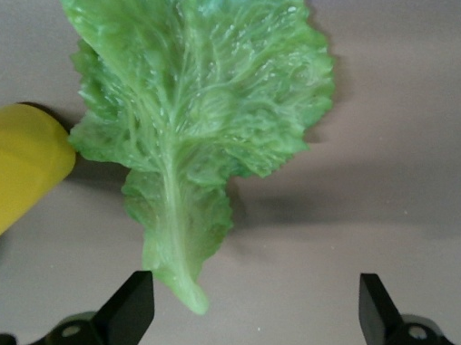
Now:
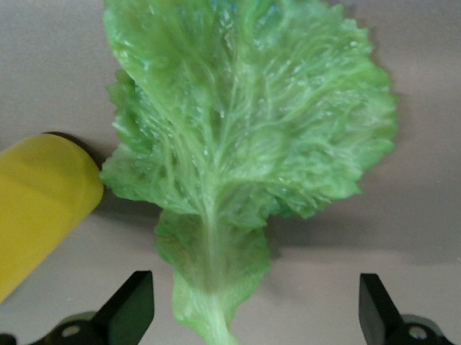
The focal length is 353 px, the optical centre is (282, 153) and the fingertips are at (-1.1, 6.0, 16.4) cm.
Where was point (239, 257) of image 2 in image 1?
[202, 214]
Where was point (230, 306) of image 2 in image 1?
[196, 259]
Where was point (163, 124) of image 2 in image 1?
[125, 90]
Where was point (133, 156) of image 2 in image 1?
[100, 122]
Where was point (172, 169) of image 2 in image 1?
[135, 132]
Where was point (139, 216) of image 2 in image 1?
[110, 182]
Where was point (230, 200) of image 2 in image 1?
[190, 160]
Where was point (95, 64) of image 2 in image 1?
[59, 35]
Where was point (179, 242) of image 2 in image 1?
[145, 200]
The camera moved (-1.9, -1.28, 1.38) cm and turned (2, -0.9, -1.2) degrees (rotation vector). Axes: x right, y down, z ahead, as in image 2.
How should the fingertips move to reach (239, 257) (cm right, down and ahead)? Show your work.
Match in image 1: (202, 214)
Lens distortion: small
Corrected for the turn = (202, 214) rotated by (-2, 0.9, 1.2) degrees = (206, 225)
Disparity in x = 206 - 239 = -33 px
Pixels from centre = 206 - 282 = -76 px
Depth = (focal length × move right - pixels from centre × move ahead) / disparity = (353 × (-1.9) - (-76) × 1.38) / (-33) = (-670.7 - (-104.88)) / (-33) = -565.82 / (-33) = 17.1 cm
Right of the camera = (x - centre x) × depth / focal length = (239 - 282) × 17.1 / 353 = -2.1 cm
Down from the camera = (y - centre y) × depth / focal length = (257 - 153) × 17.1 / 353 = 5.0 cm
Offset = (right, down, depth) - fingertips = (-2.1, 5.0, 17.1) - (-1.1, 6.0, 16.4) = (-1.0, -1.0, 0.7) cm
Between the fingers? maybe
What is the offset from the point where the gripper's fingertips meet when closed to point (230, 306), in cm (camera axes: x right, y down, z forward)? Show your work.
Match in image 1: (196, 259)
Lens distortion: small
Corrected for the turn = (196, 259) rotated by (-2, 0.9, 1.2) degrees = (199, 270)
Disparity in y = 270 - 306 = -36 px
Pixels from centre = 270 - 153 = 117 px
Depth = (focal length × move down - pixels from centre × move ahead) / disparity = (353 × (-1.28) - 117 × 1.38) / (-36) = (-451.84 - 161.46) / (-36) = -613.3 / (-36) = 17.0 cm
Right of the camera = (x - centre x) × depth / focal length = (230 - 282) × 17.0 / 353 = -2.5 cm
Down from the camera = (y - centre y) × depth / focal length = (306 - 153) × 17.0 / 353 = 7.4 cm
Offset = (right, down, depth) - fingertips = (-2.5, 7.4, 17.0) - (-1.1, 6.0, 16.4) = (-1.4, 1.4, 0.6) cm
Between the fingers? maybe
